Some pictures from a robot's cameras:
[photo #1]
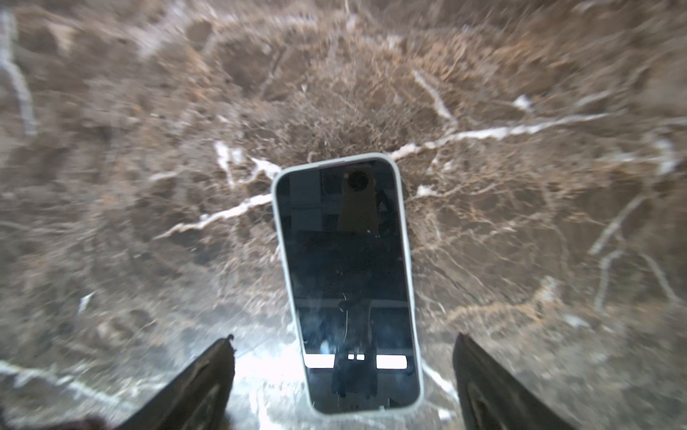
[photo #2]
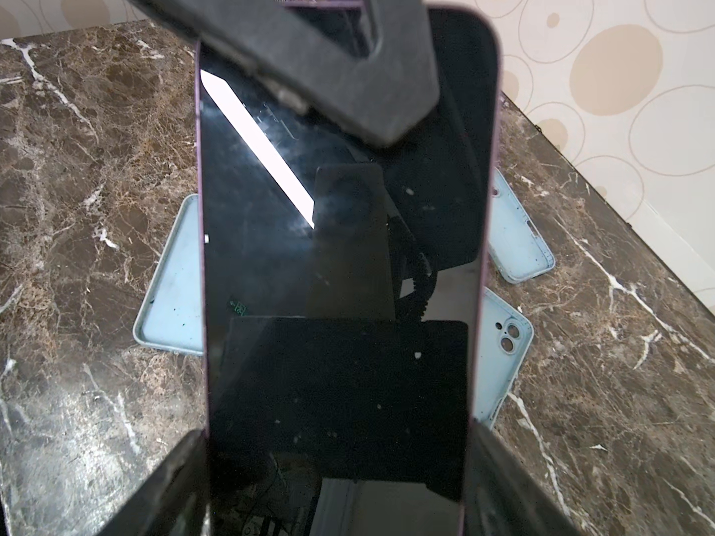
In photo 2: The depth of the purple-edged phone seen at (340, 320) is 0.088 m.
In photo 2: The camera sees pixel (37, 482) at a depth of 0.228 m.
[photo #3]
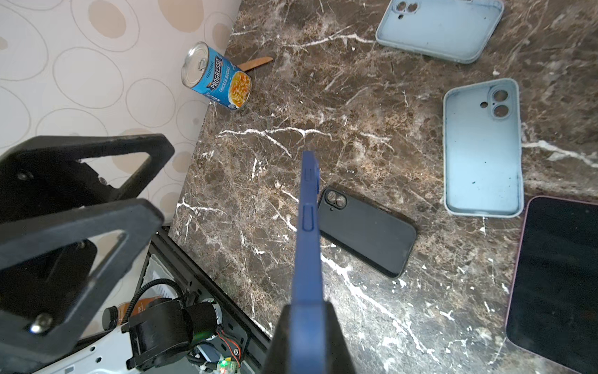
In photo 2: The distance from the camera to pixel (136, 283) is 0.297 m.
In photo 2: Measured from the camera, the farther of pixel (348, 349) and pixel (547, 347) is pixel (547, 347).
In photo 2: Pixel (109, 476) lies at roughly 0.240 m from the camera.
